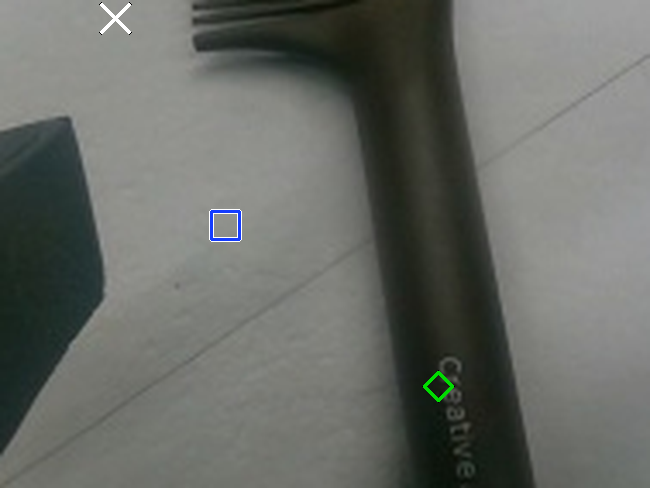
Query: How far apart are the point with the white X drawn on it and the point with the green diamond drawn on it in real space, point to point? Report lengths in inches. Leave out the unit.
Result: 3.5
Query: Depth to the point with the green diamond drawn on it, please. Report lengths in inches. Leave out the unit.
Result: 4.5
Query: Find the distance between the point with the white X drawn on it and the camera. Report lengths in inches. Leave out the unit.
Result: 5.5
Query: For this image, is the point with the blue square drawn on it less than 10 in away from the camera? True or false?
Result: True
